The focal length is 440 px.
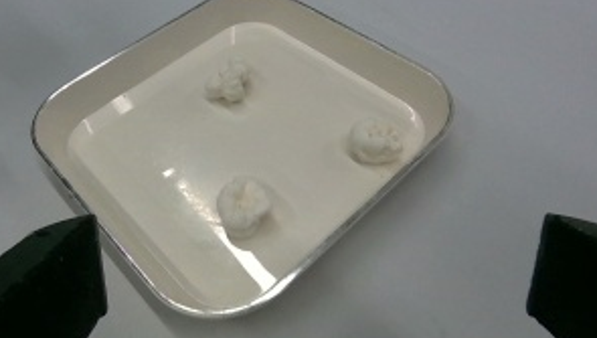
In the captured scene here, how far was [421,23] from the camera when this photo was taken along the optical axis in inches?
10.00

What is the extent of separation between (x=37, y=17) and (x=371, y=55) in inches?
8.53

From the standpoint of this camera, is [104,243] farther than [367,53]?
No

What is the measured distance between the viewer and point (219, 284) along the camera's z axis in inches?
6.35

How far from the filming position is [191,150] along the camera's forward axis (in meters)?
0.202

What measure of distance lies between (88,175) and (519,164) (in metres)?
0.191

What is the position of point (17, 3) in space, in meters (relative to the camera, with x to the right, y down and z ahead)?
(-0.189, -0.111, 0.291)

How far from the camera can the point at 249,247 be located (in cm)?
17.0

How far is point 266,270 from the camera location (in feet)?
0.539

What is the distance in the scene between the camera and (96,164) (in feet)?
0.657

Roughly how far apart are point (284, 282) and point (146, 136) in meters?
0.109

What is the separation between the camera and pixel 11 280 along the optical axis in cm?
6.1

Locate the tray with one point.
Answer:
(407, 162)

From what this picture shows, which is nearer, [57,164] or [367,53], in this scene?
[57,164]

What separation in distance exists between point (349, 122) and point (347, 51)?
0.138 ft

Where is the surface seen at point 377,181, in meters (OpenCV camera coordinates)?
(0.033, 0.005, 0.187)

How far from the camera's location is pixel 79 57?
0.252m

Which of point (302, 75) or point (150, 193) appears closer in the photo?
point (150, 193)
